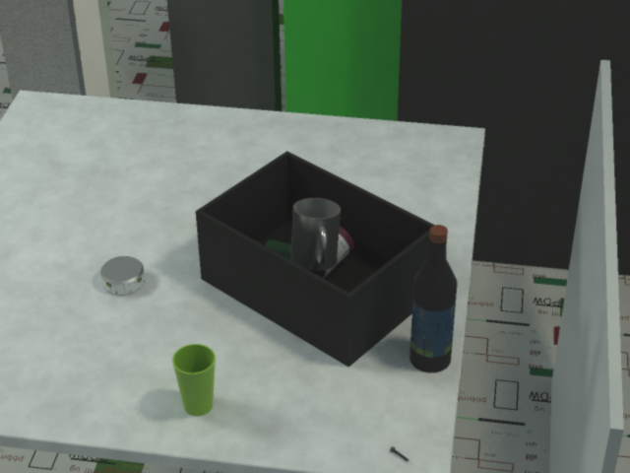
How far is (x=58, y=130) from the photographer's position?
293.2 cm

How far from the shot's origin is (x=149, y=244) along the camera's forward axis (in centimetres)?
260.5

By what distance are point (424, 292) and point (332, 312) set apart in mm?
181

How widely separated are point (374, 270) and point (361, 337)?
0.248 meters

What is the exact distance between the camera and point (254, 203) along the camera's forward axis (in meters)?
2.538

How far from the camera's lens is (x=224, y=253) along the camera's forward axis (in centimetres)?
241.6

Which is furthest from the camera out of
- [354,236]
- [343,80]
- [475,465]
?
[343,80]

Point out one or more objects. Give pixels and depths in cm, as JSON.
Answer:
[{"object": "cup", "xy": [195, 377], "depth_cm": 216.0}, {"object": "mug", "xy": [315, 234], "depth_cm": 234.3}]

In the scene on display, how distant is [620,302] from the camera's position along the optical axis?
3655 mm

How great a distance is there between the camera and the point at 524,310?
3629mm

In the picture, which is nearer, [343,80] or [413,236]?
[413,236]

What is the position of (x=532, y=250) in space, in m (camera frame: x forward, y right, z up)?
(3.740, 0.637, -0.042)

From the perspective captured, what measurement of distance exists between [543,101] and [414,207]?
88.2cm

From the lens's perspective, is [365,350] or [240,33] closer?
[365,350]

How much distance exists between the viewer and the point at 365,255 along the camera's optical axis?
2.546m

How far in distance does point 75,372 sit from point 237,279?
35.2 centimetres

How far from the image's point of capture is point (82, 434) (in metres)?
2.203

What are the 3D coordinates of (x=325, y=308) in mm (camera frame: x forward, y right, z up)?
(2283, 19, -130)
